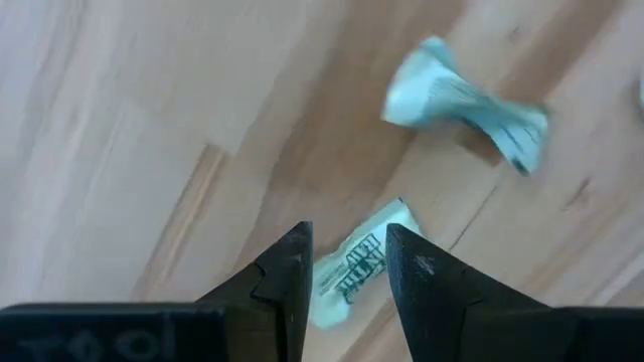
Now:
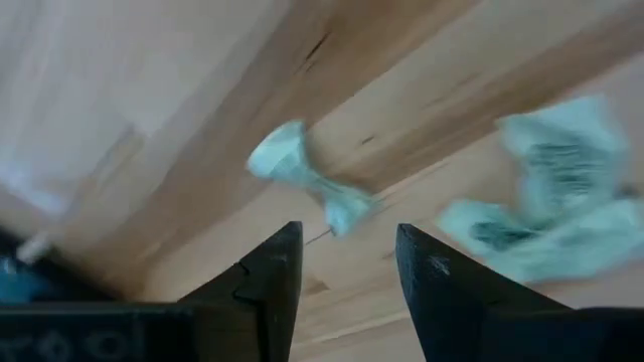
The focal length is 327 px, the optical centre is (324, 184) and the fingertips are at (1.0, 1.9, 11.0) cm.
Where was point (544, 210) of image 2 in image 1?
out of view
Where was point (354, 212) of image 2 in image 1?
[540, 129]
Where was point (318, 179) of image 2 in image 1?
[483, 98]
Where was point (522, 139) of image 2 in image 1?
out of view
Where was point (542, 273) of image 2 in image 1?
out of view
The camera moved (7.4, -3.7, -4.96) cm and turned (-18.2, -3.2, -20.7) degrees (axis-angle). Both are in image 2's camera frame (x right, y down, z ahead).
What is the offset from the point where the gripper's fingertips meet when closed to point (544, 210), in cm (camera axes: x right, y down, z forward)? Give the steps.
Match in image 1: out of view, so can't triangulate
Estimated depth ≈ 13.3 cm
Right of the camera ≈ 9.1 cm
Down from the camera ≈ 1.1 cm
From the fingertips = (right, down, depth) − fingertips = (9.1, 1.1, 13.3) − (1.0, 1.9, 11.0) = (8.1, -0.8, 2.3) cm
If I closed now, would that point be between the fingertips? no
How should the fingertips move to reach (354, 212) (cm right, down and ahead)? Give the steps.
Match in image 1: (540, 129)
Lens distortion: small
Without the rotation = (540, 129) rotated by (18.2, 3.2, 20.7) degrees = (610, 108)
Shift in x = 610 − 354 = 256 px
Pixels from centre = 610 − 324 = 286 px
Depth = (focal length × move right − pixels from centre × move ahead) / shift = (327 × 7.4 − 286 × (-4.96)) / 256 = (2419.8 − (-1418.56)) / 256 = 3838.36 / 256 = 15.0 cm
Right of the camera = (x − centre x) × depth / focal length = (354 − 324) × 15.0 / 327 = 1.4 cm
Down from the camera = (y − centre y) × depth / focal length = (212 − 184) × 15.0 / 327 = 1.3 cm
From the fingertips = (right, down, depth) − fingertips = (1.4, 1.3, 15.0) − (1.0, 1.9, 11.0) = (0.4, -0.6, 4.0) cm
If I closed now, would that point be between the fingertips? no
